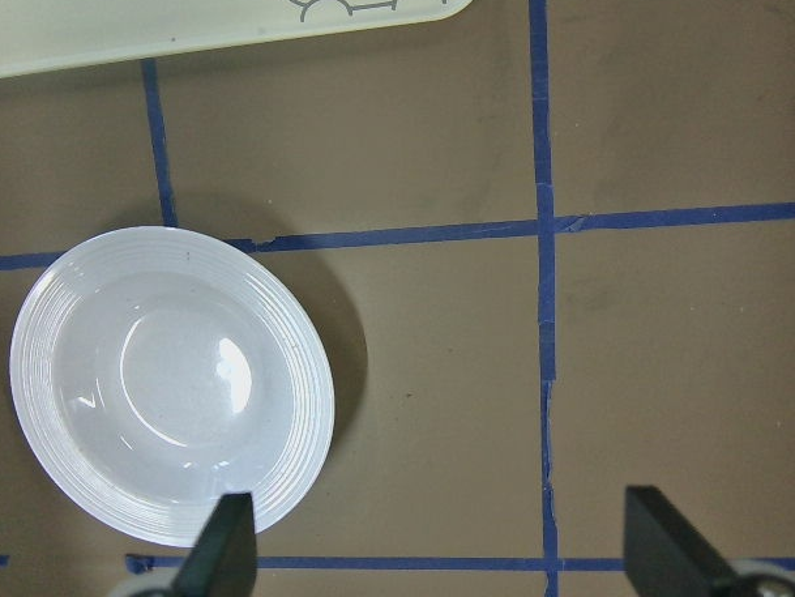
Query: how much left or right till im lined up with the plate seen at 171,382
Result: Probably 16.6 centimeters to the left.
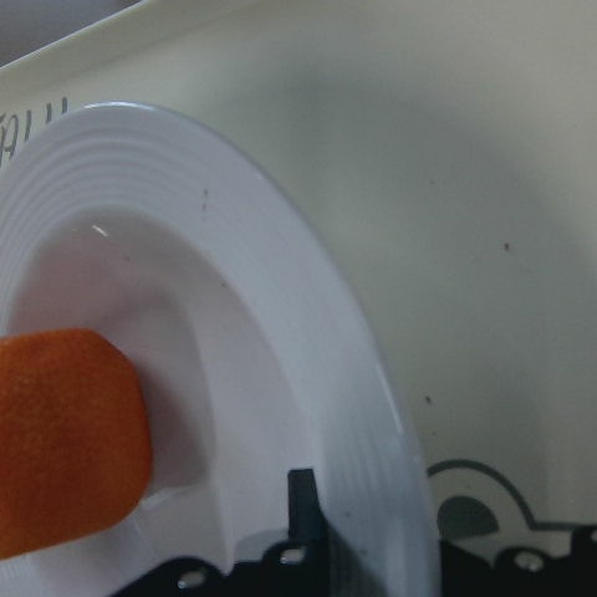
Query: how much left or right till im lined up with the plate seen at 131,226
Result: Probably 5.4 centimeters to the left.
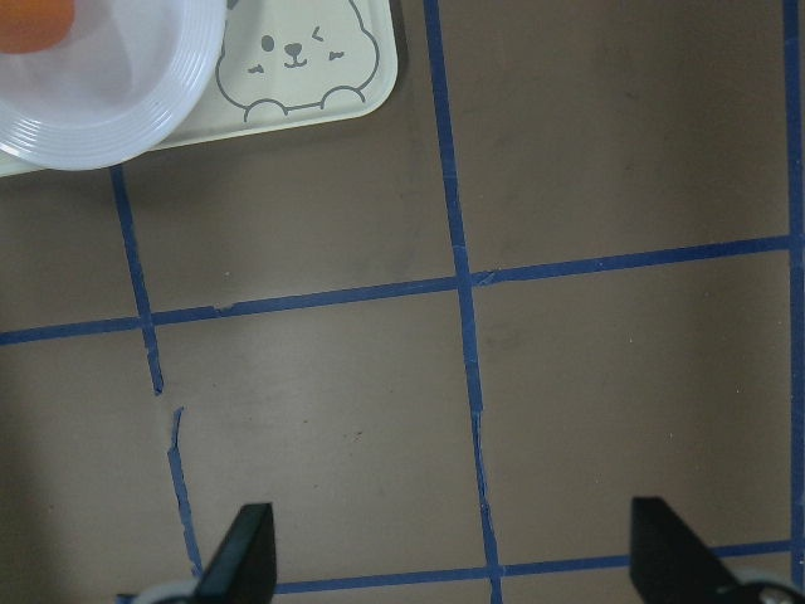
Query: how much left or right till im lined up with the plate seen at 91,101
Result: Probably 23.9 centimeters to the left.
